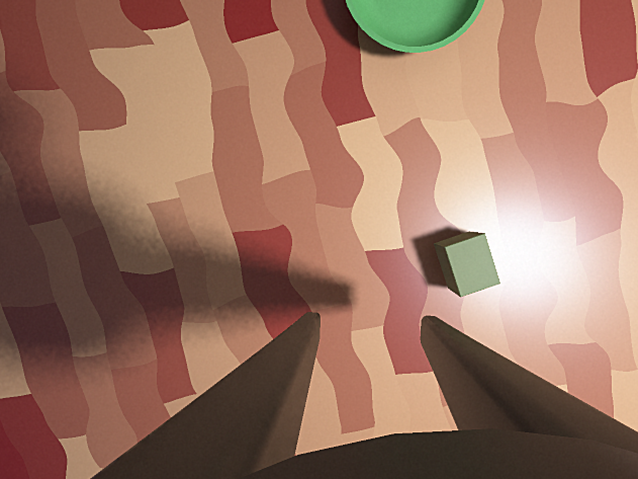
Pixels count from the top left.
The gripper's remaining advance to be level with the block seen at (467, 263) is 3.0 centimetres.
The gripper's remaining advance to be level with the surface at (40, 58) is 5.0 centimetres.
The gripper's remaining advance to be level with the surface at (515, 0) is 5.5 centimetres.
